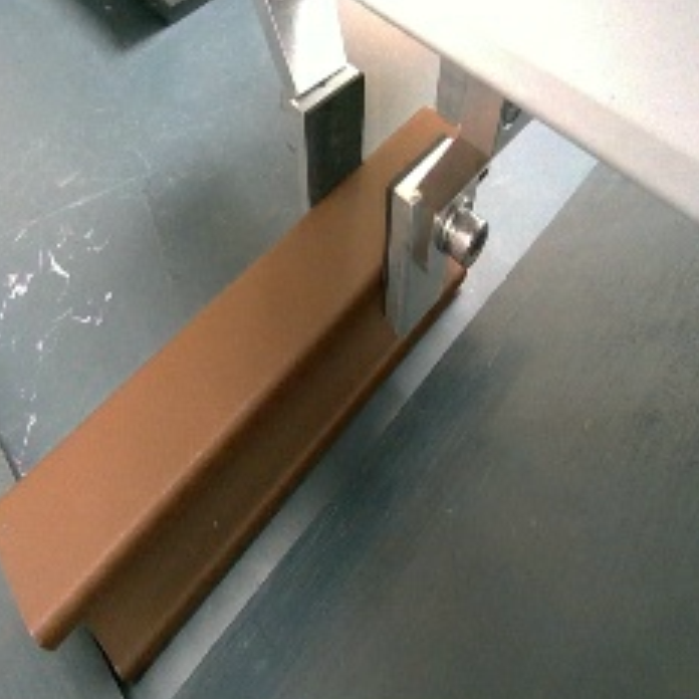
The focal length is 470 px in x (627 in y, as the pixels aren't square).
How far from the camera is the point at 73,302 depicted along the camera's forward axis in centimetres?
17.9

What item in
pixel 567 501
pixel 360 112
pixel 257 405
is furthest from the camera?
pixel 360 112

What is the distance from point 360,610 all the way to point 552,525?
1.69 inches

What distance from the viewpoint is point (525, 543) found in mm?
89

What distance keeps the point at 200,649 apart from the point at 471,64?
0.426 feet

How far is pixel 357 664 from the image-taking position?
0.306ft

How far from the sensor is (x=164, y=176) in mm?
207

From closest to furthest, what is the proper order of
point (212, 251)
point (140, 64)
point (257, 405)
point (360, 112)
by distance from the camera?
point (257, 405)
point (360, 112)
point (212, 251)
point (140, 64)

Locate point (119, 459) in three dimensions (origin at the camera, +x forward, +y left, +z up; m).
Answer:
(0.110, 0.055, -0.020)

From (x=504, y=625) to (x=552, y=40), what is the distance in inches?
2.70

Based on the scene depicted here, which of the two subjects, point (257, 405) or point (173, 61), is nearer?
point (257, 405)

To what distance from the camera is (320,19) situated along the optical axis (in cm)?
13.1

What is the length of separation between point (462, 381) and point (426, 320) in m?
0.03

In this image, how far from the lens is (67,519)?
4.11 inches

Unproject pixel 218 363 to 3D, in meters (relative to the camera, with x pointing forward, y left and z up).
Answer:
(0.121, 0.034, -0.003)

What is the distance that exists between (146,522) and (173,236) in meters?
0.11

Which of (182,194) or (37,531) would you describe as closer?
(37,531)

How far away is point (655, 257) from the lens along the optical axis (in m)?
0.13

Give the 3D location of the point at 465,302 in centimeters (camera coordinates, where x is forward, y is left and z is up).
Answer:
(18.4, -4.5, 1.4)

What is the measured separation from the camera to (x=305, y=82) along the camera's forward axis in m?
0.13

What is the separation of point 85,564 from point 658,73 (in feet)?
0.39

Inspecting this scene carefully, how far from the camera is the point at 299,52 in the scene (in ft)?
0.43

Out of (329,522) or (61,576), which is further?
(329,522)
